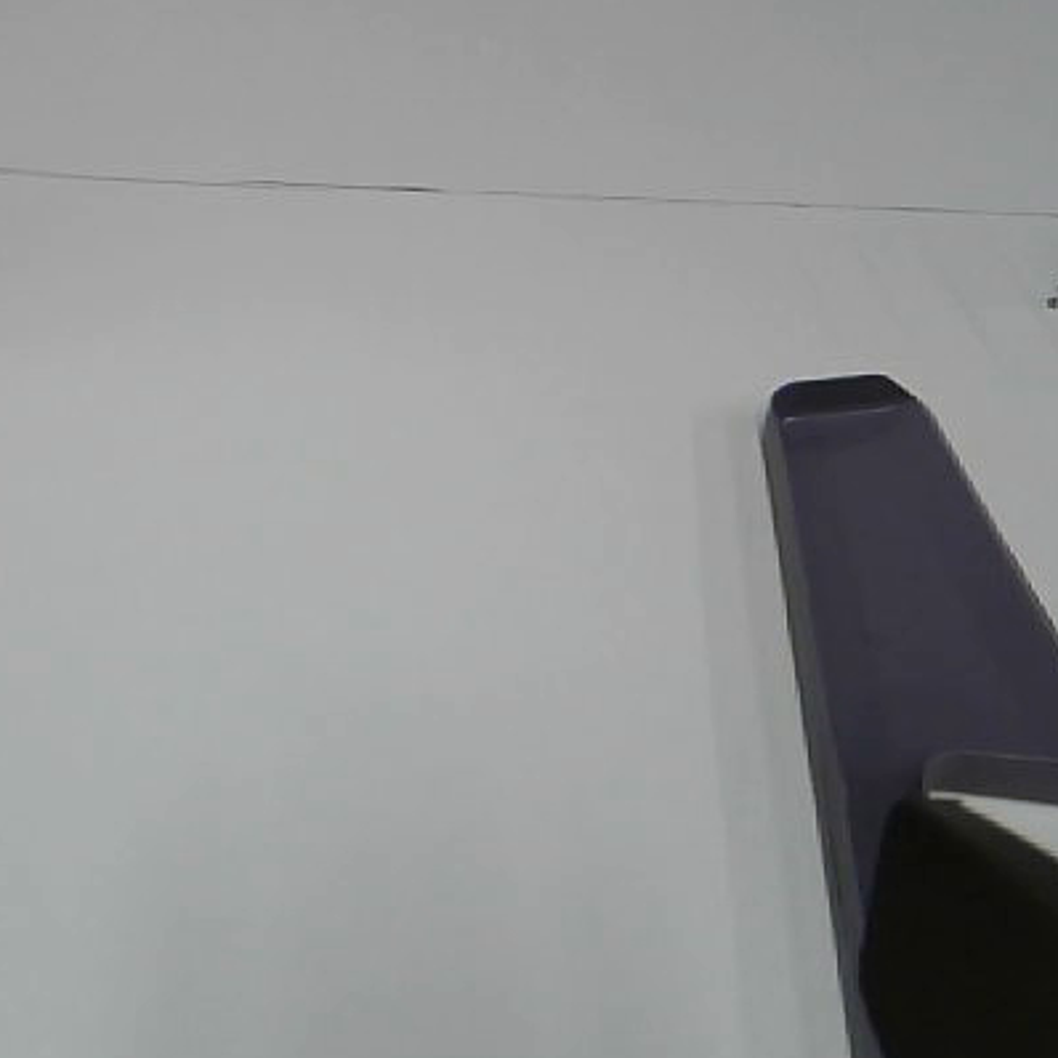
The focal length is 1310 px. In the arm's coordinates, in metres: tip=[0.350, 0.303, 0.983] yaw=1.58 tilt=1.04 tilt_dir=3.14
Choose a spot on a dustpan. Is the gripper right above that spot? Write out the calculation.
Dustpan: pixel (907, 612)
Going straight down, the gripper lands: below the picture
Offset right in the picture ≈ 0.214 m
Offset up in the picture ≈ 0.227 m
Picture right, in the arm's axes = (cos(yaw), sin(yaw)) = (cos(1.58), sin(1.58)) = (-0.009, 1.000)
Picture up, in the arm's axes = (-sin(yaw), cos(yaw)) = (-1.000, -0.009)
Move = offset right × picture right + offset up × picture up = 0.214 × (-0.009, 1.000) + 0.227 × (-1.000, -0.009) = (-0.229, 0.212) m
Goal = tip + move = (0.350, 0.303) + (-0.229, 0.212) = (0.121, 0.515) m
Length of the move = √((-0.229)² + 0.212²) = 0.312 m
Lined up (within 0.02 m)? 0.312 ≥ 0.02, so no
